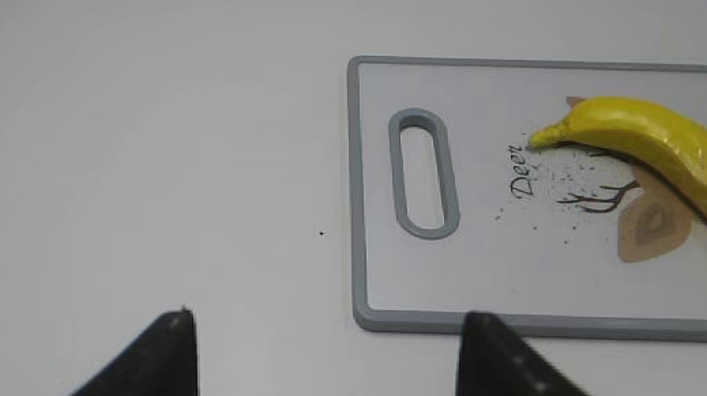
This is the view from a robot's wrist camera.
How far is it, along the gripper's heading, from the fingertips to the board located at column 373, row 221? 0.279 m
The board located at column 373, row 221, relative to the gripper: left side or right side? right
